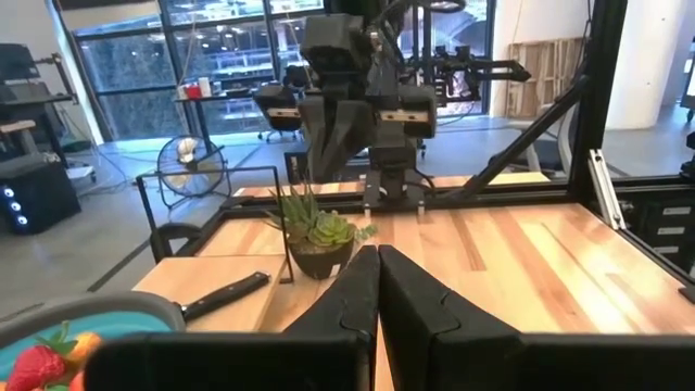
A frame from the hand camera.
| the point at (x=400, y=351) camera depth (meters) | 0.077 |
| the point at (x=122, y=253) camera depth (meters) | 2.393 |
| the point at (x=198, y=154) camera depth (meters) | 3.224 |
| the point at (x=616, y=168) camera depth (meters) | 2.864 |
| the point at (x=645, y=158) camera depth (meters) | 2.997 |
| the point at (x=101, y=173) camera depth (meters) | 3.848 |
